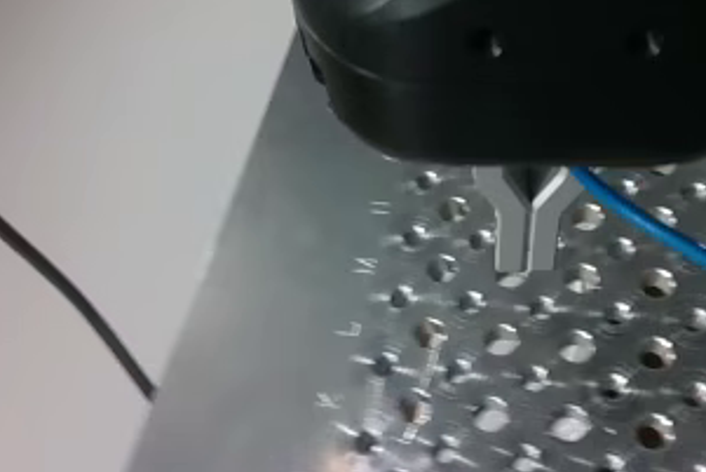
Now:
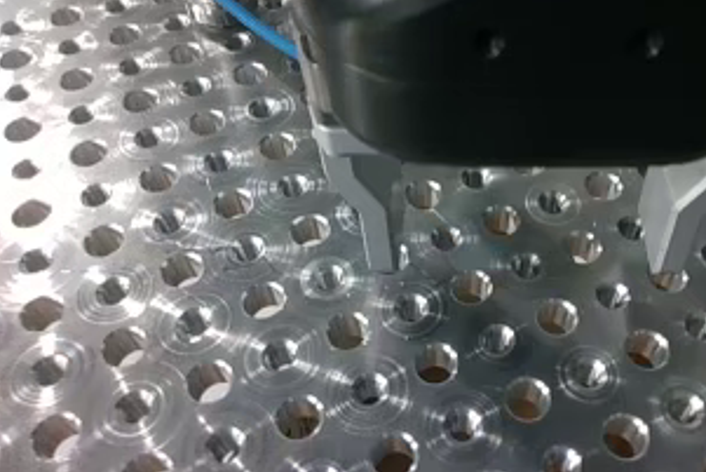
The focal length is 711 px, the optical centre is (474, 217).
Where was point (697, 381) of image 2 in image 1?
out of view
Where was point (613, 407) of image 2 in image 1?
out of view
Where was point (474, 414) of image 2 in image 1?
out of view
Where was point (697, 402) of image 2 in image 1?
out of view
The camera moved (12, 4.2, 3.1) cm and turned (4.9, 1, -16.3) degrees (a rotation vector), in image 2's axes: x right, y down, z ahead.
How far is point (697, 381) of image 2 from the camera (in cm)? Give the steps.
Match in image 1: out of view, so can't triangulate
Depth ~ 14.7 cm
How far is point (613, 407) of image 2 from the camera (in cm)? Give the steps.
Match in image 1: out of view, so can't triangulate
Depth ~ 14.3 cm
